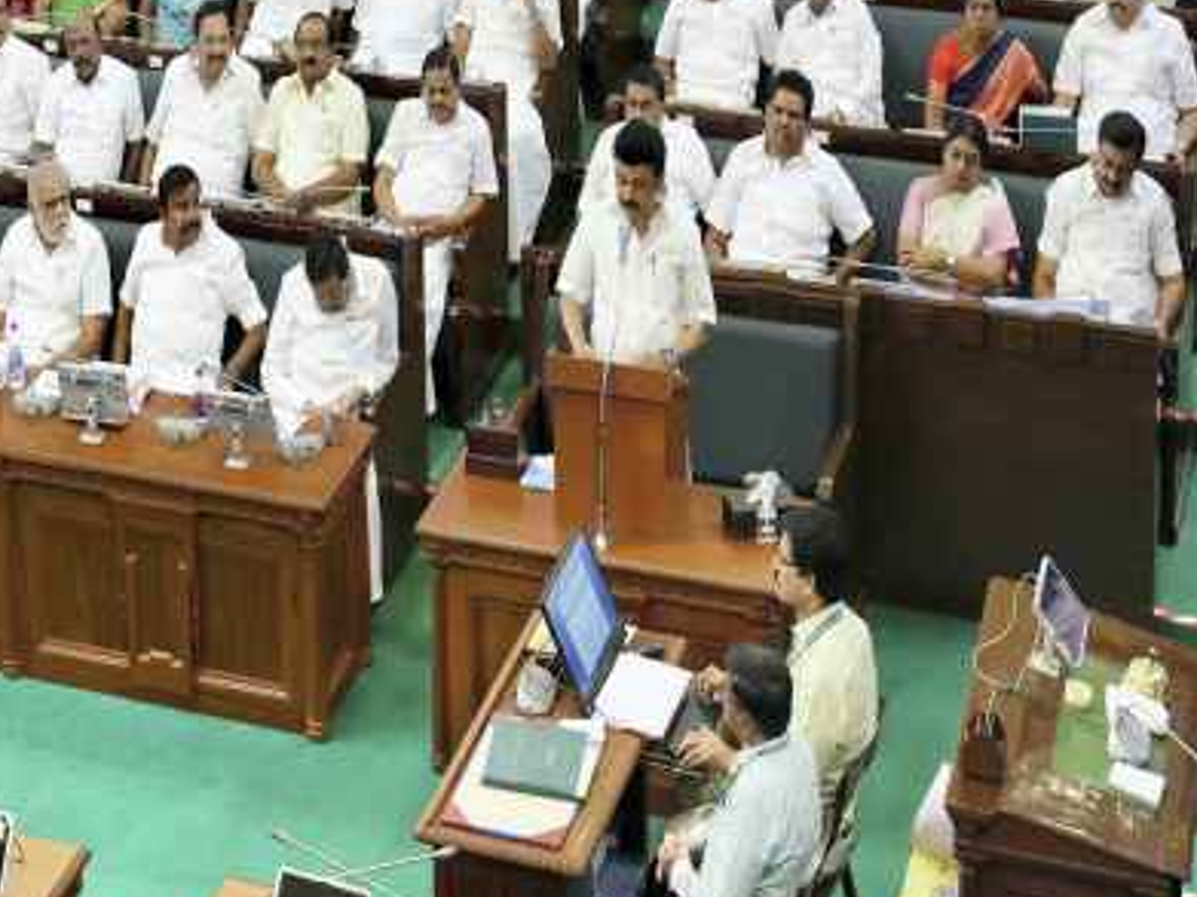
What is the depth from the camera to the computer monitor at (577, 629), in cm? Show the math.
Edge pixels: (563, 549), (602, 688)
Real span parallel to the image plane ≈ 32.3 cm
Span in the image = √((602 − 563)² + (688 − 549)²) = 144 px
Focal length ≈ 3370 px
Distance = focal length × real span ÷ span in the image = 3370 × 32.3 ÷ 144 = 755.9 cm
